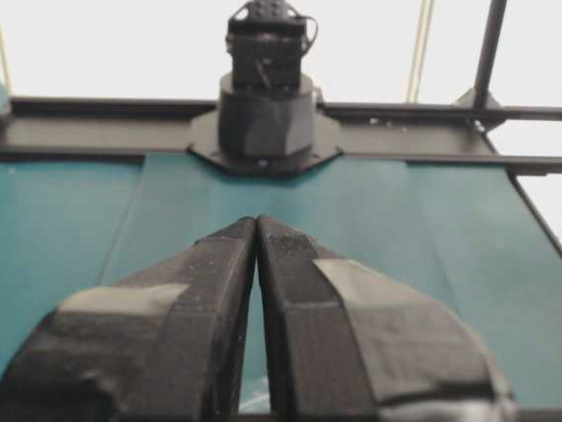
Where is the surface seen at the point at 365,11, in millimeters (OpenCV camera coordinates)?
(178, -422, 1314)

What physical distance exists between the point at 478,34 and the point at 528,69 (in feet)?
0.445

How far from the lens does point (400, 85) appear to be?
55.06 inches

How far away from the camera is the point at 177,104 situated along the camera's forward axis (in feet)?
2.919

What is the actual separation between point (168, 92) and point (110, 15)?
203 millimetres

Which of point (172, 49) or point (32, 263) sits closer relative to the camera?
point (32, 263)

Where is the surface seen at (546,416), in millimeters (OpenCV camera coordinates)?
(198, 153, 467)

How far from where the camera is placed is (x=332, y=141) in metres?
0.787

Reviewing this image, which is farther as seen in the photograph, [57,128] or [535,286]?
[57,128]

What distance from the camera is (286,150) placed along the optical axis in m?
0.751

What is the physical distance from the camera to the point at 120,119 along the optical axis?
2.856ft

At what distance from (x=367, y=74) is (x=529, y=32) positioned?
347 millimetres

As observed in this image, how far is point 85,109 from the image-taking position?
886 mm

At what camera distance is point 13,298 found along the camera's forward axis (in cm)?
55.3

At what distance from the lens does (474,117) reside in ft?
2.968

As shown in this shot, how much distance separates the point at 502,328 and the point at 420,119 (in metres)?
0.429

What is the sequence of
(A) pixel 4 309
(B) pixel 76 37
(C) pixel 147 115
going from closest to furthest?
(A) pixel 4 309 → (C) pixel 147 115 → (B) pixel 76 37

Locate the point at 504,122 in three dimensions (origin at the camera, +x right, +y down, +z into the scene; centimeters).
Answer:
(32.6, -12.9, 91.0)

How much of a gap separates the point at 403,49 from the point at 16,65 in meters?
0.852

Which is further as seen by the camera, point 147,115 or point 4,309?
point 147,115

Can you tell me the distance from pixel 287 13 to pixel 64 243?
35.5 cm

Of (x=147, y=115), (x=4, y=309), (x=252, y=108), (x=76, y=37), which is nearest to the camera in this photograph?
(x=4, y=309)

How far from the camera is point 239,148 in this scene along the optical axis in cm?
75.0
